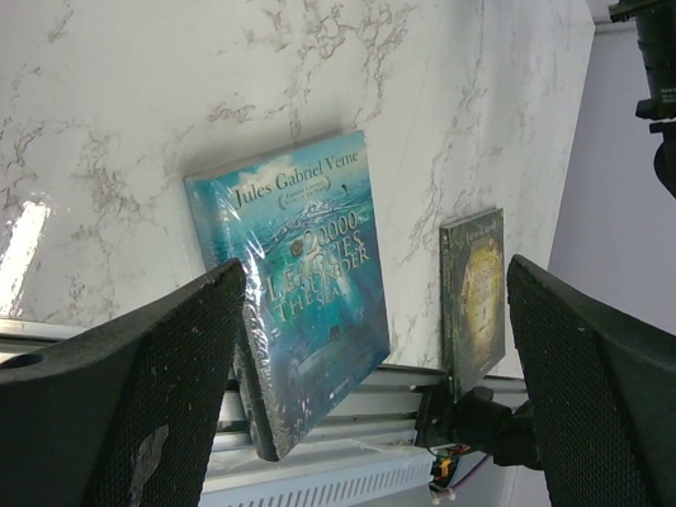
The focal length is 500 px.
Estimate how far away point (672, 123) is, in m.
0.423
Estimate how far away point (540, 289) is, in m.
0.115
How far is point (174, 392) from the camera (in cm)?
9.7
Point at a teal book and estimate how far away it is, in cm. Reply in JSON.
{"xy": [291, 214], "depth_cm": 35.3}
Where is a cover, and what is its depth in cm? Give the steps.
Position in the image: (471, 243)
Edges: (471, 218), (475, 385)
Apparent size = √((475 - 471)² + (385 - 218)²) = 167 px
Physical size ≈ 21.7 cm
Depth = focal length · physical size / apparent size = 500 · 21.7 / 167 = 65.0 cm
